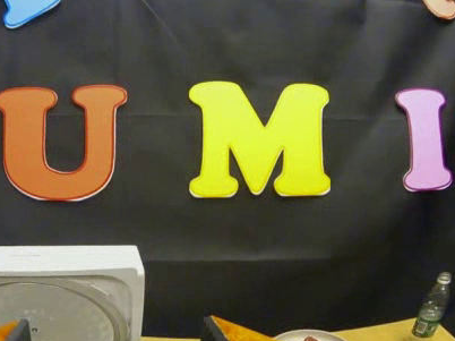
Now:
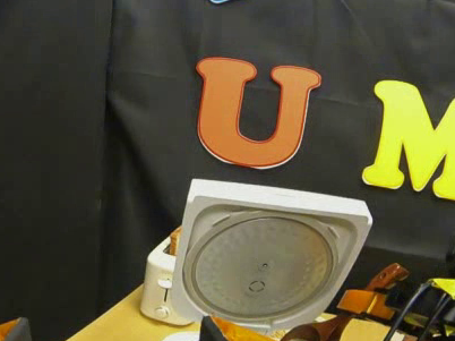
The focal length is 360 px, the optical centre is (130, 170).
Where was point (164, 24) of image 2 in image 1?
out of view
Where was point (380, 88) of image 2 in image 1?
[196, 93]
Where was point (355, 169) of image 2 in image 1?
[181, 183]
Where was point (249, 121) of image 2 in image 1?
[56, 152]
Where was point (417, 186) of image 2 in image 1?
[255, 189]
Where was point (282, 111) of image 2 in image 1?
[89, 135]
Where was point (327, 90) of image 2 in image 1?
[136, 104]
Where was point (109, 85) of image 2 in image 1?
out of view
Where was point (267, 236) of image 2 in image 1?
[20, 302]
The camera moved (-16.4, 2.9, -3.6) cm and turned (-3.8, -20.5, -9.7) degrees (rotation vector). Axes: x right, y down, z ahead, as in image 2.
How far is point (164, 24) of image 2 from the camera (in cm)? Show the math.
Same point in image 1: out of view, so can't triangulate
Depth: about 92.2 cm
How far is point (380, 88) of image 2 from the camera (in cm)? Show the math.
Same point in image 1: (196, 93)
Lens distortion: too large to triangulate
Depth: about 71.0 cm
